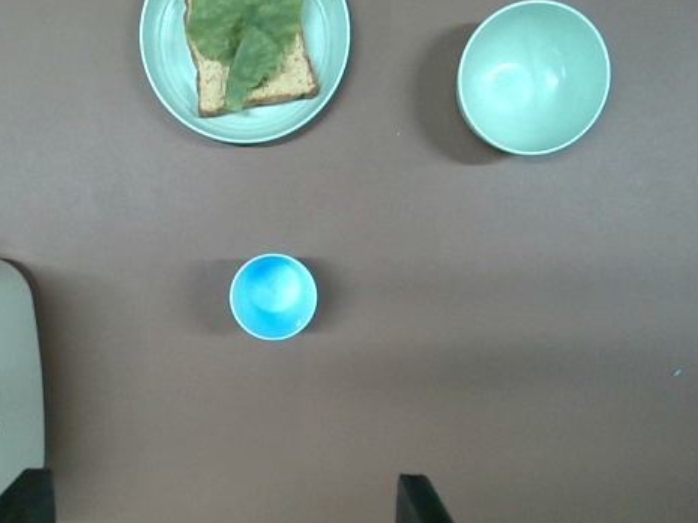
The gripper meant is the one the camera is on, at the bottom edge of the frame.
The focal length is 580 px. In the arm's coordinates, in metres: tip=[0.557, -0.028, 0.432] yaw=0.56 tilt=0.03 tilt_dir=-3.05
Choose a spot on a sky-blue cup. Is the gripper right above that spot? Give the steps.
Sky-blue cup: at (273, 295)
Where the gripper would land: (262, 319)
Offset right in the picture ≈ 0.011 m
Offset up in the picture ≈ 0.020 m
Picture right, in the arm's axes = (cos(yaw), sin(yaw)) = (cos(0.56), sin(0.56)) = (0.847, 0.531)
Picture up, in the arm's axes = (-sin(yaw), cos(yaw)) = (-0.531, 0.847)
Move = offset right × picture right + offset up × picture up = 0.011 × (0.847, 0.531) + 0.020 × (-0.531, 0.847) = (-0.001, 0.023) m
New position = tip + move = (0.557, -0.028) + (-0.001, 0.023) = (0.556, -0.005) m
Length of the move = √((-0.001)² + 0.023²) = 0.023 m
Lined up (within 0.02 m)? 0.023 ≥ 0.02, so no
